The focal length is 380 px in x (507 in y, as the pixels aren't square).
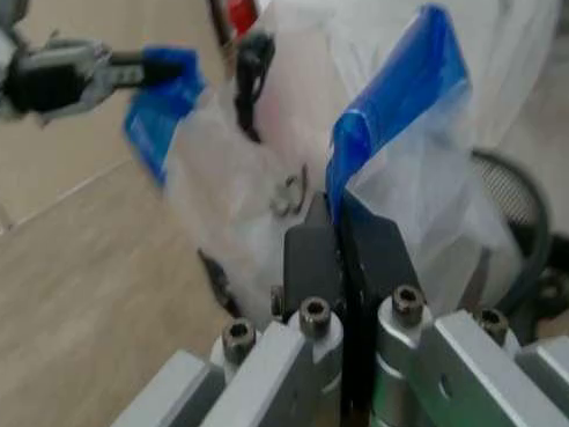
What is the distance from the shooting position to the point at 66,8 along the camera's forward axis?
1.86 meters

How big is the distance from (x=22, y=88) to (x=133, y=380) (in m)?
0.58

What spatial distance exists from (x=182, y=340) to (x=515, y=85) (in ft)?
2.26

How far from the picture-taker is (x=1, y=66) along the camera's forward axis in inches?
11.39

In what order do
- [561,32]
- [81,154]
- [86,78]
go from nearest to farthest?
[86,78], [561,32], [81,154]

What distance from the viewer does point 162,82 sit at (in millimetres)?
340

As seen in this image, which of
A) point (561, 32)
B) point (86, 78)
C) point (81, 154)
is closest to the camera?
point (86, 78)

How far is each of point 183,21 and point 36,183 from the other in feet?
3.36

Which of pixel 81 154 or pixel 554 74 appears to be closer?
pixel 554 74

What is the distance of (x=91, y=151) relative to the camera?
2.09 m

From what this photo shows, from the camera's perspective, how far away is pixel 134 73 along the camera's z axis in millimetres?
325

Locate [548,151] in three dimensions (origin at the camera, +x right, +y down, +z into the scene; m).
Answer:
(0.357, -0.063, 0.494)

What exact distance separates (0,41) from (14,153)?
6.643 ft

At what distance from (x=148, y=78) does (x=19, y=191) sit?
6.831 ft

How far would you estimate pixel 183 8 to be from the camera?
2.10m

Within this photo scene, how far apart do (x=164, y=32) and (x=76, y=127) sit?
23.96 inches

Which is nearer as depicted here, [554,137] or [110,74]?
[110,74]

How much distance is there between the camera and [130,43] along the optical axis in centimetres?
201.4

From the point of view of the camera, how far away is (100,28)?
1.94 metres

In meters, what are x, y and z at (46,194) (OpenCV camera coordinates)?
(-1.279, -0.076, 2.042)

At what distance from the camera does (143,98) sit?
0.34 m

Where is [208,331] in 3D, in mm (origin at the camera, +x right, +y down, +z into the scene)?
(-157, 183, 787)

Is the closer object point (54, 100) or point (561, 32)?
point (54, 100)
